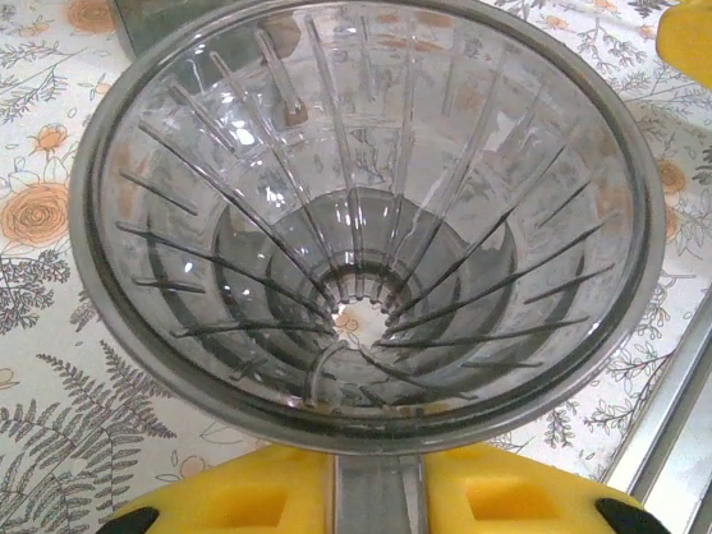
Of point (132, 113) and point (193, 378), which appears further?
point (132, 113)

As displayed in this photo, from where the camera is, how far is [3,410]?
226 millimetres

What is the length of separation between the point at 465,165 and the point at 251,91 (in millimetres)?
55

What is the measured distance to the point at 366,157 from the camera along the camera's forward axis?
0.134 m

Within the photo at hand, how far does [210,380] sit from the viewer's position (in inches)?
2.74

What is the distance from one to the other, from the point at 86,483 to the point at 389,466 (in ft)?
0.654

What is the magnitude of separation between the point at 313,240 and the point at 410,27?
0.200ft

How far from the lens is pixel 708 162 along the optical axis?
33.8cm

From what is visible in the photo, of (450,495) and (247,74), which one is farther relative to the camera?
(247,74)

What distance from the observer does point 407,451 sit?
6.4cm

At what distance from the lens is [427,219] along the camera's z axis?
0.452 feet

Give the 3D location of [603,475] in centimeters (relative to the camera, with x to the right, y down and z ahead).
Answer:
(11.9, 10.0, 23.4)

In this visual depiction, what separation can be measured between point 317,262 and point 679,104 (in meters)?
0.356

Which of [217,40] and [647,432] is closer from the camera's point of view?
[217,40]

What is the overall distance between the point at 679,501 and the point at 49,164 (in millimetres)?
379

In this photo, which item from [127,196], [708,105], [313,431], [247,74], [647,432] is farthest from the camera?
[708,105]

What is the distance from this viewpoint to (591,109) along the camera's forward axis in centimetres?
9.4

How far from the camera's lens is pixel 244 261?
0.127 meters

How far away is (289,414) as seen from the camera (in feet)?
0.217

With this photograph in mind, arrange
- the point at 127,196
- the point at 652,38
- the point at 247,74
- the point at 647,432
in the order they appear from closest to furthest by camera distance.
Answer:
the point at 127,196 < the point at 247,74 < the point at 647,432 < the point at 652,38

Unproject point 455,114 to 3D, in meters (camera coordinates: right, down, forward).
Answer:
(0.024, -0.037, 0.120)

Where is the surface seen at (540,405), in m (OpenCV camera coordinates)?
(0.024, 0.018, 0.065)

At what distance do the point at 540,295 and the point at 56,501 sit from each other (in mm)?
218
